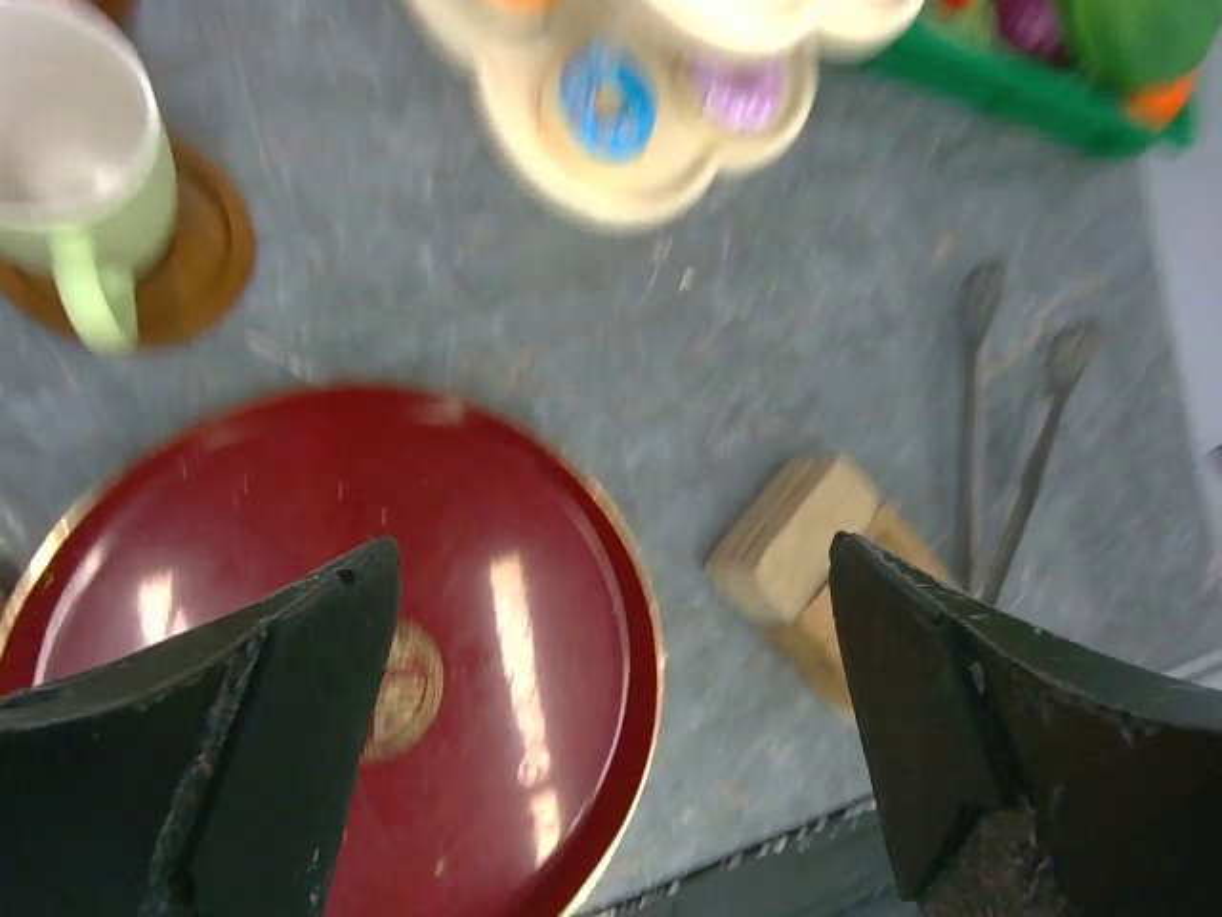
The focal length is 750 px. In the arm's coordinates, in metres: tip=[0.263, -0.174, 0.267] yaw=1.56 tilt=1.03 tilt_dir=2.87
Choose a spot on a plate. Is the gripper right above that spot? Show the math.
Plate: at (432, 516)
Where the gripper would land: (416, 552)
Offset right in the picture ≈ 0.008 m
Offset up in the picture ≈ 0.018 m
Picture right, in the arm's axes = (cos(yaw), sin(yaw)) = (cos(1.56), sin(1.56)) = (0.011, 1.000)
Picture up, in the arm's axes = (-sin(yaw), cos(yaw)) = (-1.000, 0.011)
Move = offset right × picture right + offset up × picture up = 0.008 × (0.011, 1.000) + 0.018 × (-1.000, 0.011) = (-0.018, 0.008) m
Goal = tip + move = (0.263, -0.174) + (-0.018, 0.008) = (0.245, -0.166) m
Distance to move = √((-0.018)² + 0.008²) = 0.01970 m
Lined up (within 0.02 m)? 0.01970 < 0.02, so yes
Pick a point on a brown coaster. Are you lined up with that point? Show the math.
Brown coaster: at (207, 253)
Where the gripper would land: (416, 552)
Offset right in the picture ≈ -0.104 m
Offset up in the picture ≈ 0.143 m
Picture right, in the arm's axes = (cos(yaw), sin(yaw)) = (cos(1.56), sin(1.56)) = (0.011, 1.000)
Picture up, in the arm's axes = (-sin(yaw), cos(yaw)) = (-1.000, 0.011)
Move = offset right × picture right + offset up × picture up = -0.104 × (0.011, 1.000) + 0.143 × (-1.000, 0.011) = (-0.144, -0.102) m
Goal = tip + move = (0.263, -0.174) + (-0.144, -0.102) = (0.119, -0.276) m
Distance to move = √((-0.144)² + (-0.102)²) = 0.176 m
Lined up (within 0.02 m)? 0.176 ≥ 0.02, so no
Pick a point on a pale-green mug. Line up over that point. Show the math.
Pale-green mug: at (81, 176)
Where the gripper would land: (416, 552)
Offset right in the picture ≈ -0.139 m
Offset up in the picture ≈ 0.141 m
Picture right, in the arm's axes = (cos(yaw), sin(yaw)) = (cos(1.56), sin(1.56)) = (0.011, 1.000)
Picture up, in the arm's axes = (-sin(yaw), cos(yaw)) = (-1.000, 0.011)
Move = offset right × picture right + offset up × picture up = -0.139 × (0.011, 1.000) + 0.141 × (-1.000, 0.011) = (-0.143, -0.137) m
Goal = tip + move = (0.263, -0.174) + (-0.143, -0.137) = (0.120, -0.311) m
Distance to move = √((-0.143)² + (-0.137)²) = 0.198 m
Lined up already (within 0.02 m)? 0.198 ≥ 0.02, so no
